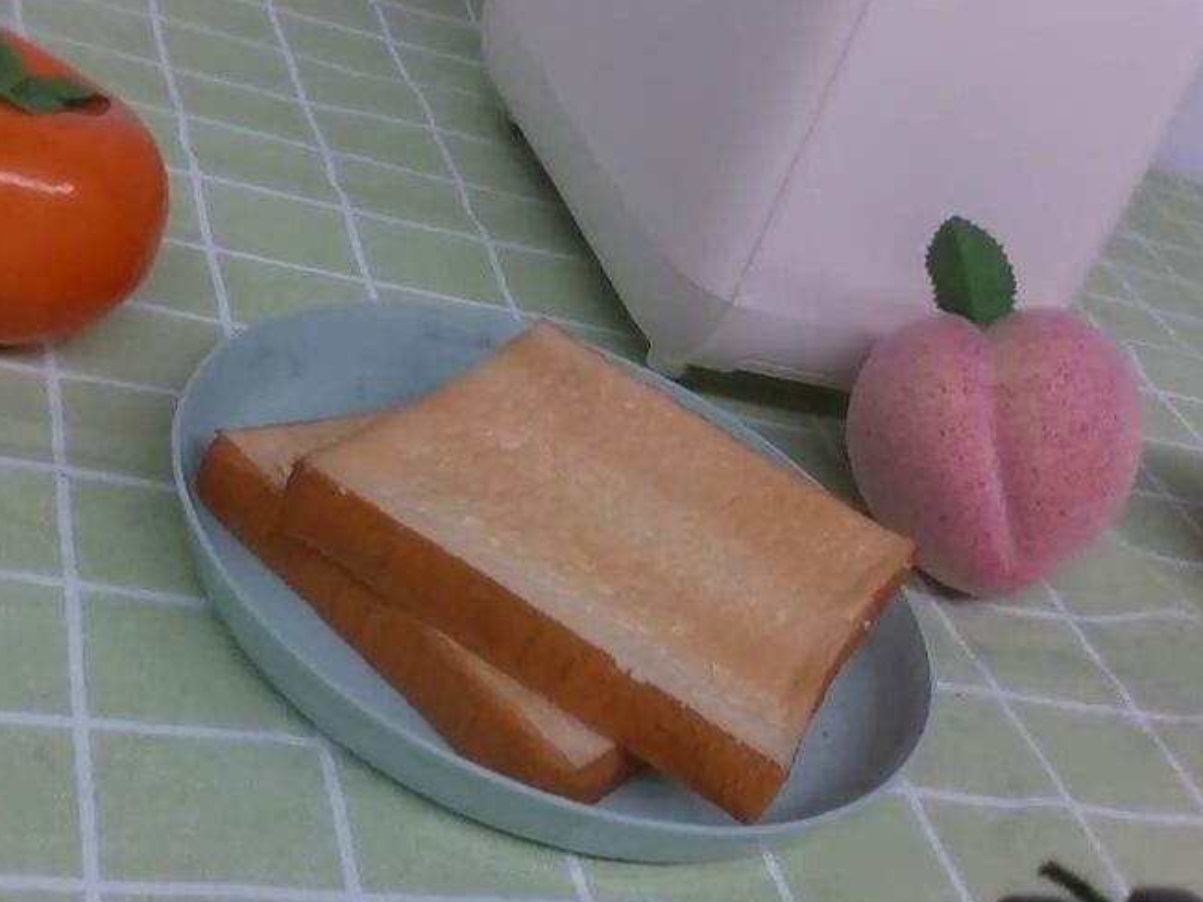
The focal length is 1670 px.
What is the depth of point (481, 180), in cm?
60.0
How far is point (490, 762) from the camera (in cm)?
33.0
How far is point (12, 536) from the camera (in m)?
0.345
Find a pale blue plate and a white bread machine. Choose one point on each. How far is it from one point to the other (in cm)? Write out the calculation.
Pale blue plate: at (289, 372), depth: about 41.5 cm
White bread machine: at (843, 111), depth: about 43.9 cm
Difference across the image: about 16.0 cm
Depth difference = 43.9 - 41.5 = 2.4 cm
Distance = sqrt(difference across the image^2 + depth difference^2) = sqrt(16.0^2 + 2.4^2) = 16.2 cm
